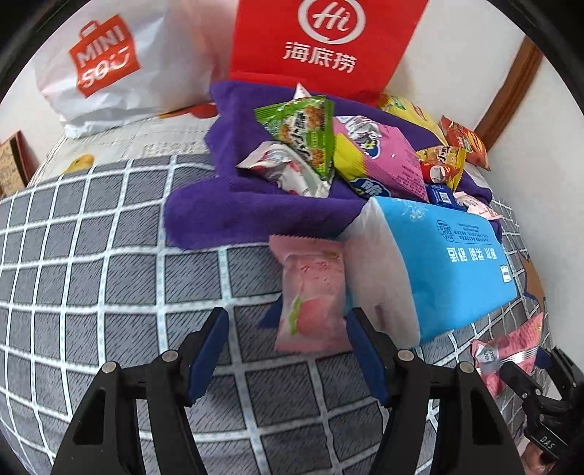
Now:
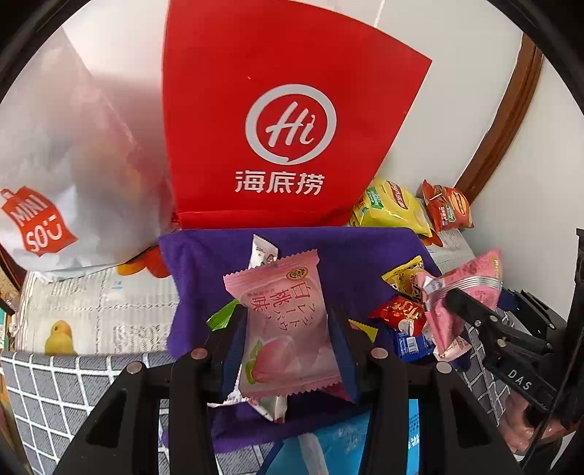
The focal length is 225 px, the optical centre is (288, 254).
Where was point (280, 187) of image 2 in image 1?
[320, 60]
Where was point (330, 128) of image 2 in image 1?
[360, 23]
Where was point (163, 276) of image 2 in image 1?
[205, 117]
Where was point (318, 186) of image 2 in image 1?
[350, 66]
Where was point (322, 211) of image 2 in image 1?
[353, 89]
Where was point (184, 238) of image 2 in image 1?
[235, 83]
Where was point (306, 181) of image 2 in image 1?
[341, 60]
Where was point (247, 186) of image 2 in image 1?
[294, 55]
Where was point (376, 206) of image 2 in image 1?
[399, 106]
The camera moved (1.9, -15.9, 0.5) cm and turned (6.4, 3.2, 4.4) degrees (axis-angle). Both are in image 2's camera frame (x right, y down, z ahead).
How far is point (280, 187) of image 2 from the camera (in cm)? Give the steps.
Same point in image 1: (320, 60)
Lens distortion: too large to triangulate
Estimated depth ≈ 23.4 cm
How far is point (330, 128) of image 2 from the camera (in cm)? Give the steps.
Same point in image 1: (360, 23)
Lens distortion: too large to triangulate
Estimated depth ≈ 18.6 cm
